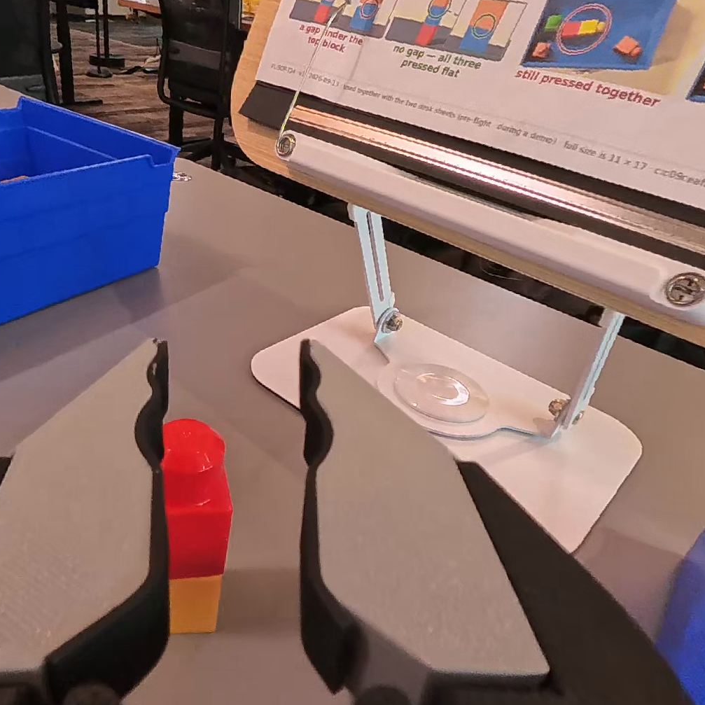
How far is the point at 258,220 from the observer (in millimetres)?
638

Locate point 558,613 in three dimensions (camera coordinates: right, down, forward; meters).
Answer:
(0.024, 0.032, 0.074)

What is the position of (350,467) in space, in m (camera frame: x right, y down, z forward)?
(-0.002, 0.019, 0.093)

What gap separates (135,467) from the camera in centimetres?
8.5

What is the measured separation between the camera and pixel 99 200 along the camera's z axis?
0.39 metres

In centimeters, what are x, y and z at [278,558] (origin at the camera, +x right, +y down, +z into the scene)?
(-3.8, 9.9, 26.2)

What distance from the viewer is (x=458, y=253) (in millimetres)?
2838

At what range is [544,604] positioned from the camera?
2.94 inches

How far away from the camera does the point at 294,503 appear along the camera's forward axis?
0.967 feet

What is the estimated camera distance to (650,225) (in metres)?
0.24

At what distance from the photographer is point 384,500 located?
0.09 metres

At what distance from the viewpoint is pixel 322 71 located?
0.32 metres
